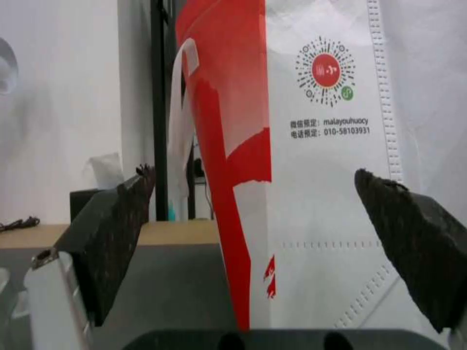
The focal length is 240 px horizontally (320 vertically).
the small round red logo at (325, 68) measured width ... 0.8 inches
the bag at (289, 94) z distance from camera ... 7.2 inches
the bag at (289, 94) / the small round red logo at (325, 68) distance ... 1.2 inches
